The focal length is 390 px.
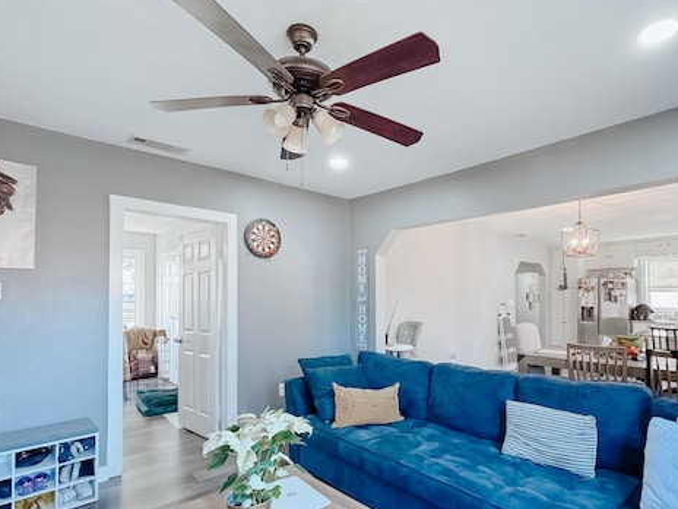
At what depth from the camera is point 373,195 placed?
459cm

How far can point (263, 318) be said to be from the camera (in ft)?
13.3

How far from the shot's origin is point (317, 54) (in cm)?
204

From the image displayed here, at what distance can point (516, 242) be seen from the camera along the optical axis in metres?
7.11

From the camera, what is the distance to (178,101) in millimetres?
1754

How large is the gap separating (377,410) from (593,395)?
1404mm

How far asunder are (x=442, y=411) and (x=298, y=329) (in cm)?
201

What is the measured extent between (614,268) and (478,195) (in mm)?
5341

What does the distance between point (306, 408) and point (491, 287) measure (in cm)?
455

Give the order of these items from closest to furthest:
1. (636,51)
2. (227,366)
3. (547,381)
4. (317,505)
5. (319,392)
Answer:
(317,505), (636,51), (547,381), (319,392), (227,366)

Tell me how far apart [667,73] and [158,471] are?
4.32 metres

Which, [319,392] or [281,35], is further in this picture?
[319,392]

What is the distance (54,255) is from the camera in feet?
9.91

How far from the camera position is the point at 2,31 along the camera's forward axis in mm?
1992

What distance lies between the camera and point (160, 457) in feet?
11.3

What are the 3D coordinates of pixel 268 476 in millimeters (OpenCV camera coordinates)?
(-256, 816, 1399)

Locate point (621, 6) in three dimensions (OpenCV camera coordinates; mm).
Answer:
(1157, -1000, 1615)

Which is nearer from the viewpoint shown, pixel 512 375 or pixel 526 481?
pixel 526 481

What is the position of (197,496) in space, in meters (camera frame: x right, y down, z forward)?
(-0.98, 1.70, 2.69)

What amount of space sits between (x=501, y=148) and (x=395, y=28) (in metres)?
1.68

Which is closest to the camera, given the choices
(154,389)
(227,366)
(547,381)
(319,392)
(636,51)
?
(636,51)

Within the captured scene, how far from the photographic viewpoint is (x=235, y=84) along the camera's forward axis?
233 cm

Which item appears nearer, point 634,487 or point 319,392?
point 634,487
